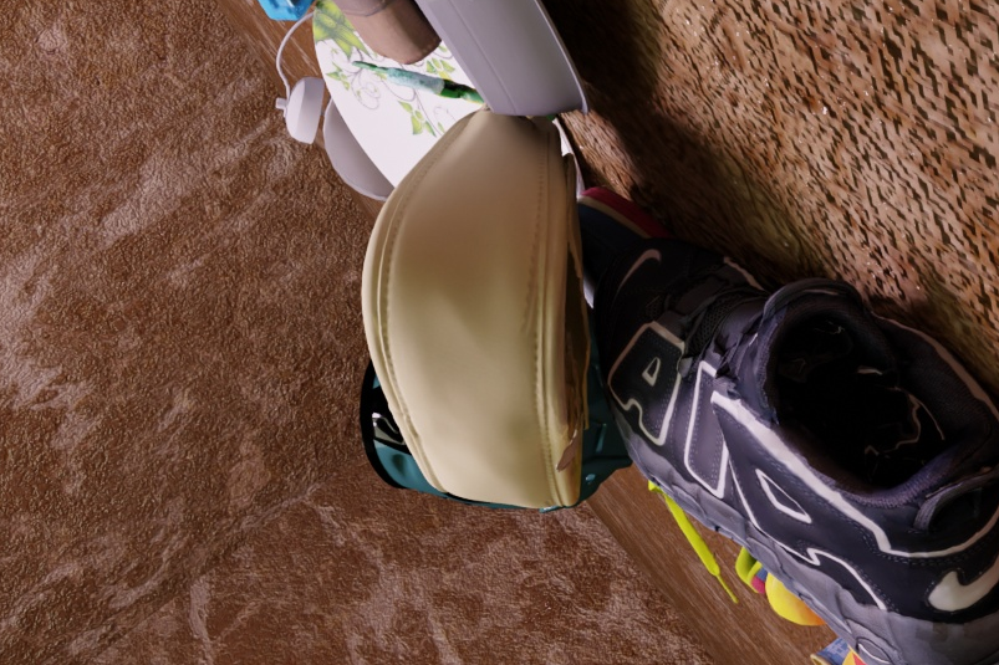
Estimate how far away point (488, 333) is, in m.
0.53
